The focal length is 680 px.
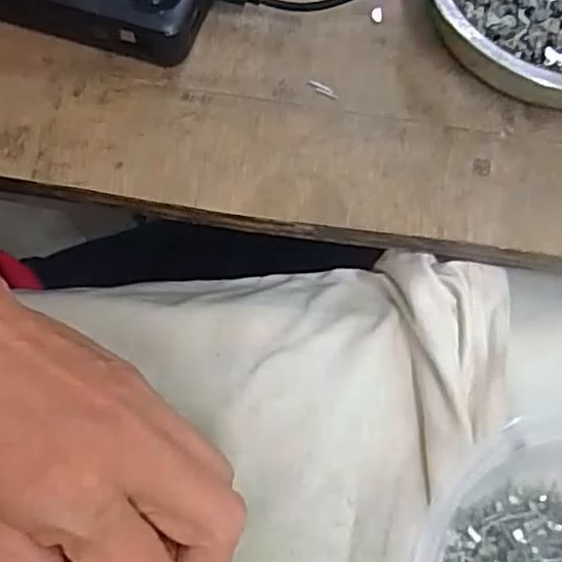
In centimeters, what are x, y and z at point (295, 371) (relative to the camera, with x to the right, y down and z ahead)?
(0.5, 3.4, 27.3)

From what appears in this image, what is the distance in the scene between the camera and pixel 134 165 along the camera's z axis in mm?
267

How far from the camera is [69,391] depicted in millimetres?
203

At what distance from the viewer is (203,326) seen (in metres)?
0.283

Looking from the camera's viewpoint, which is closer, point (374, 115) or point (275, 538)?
point (275, 538)

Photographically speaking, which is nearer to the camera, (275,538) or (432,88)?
(275,538)

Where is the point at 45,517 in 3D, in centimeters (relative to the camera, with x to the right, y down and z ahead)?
(-6.2, 6.1, 18.4)

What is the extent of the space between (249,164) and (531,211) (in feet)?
0.374

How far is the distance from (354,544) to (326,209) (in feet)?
0.401

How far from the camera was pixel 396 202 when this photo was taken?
27.0 cm

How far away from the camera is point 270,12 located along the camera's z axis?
0.292 m

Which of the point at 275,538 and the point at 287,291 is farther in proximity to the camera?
the point at 287,291

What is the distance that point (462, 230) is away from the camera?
0.877ft

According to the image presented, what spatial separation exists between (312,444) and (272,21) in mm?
181

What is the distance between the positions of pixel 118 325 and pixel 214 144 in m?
0.084

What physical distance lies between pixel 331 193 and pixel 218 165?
4.7 cm

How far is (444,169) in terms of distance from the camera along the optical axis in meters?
0.276

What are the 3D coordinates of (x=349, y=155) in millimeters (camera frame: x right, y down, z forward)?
(28, -52, 274)

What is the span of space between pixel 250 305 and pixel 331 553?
0.324 feet

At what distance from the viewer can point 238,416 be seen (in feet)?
0.868

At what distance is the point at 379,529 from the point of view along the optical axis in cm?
25.9
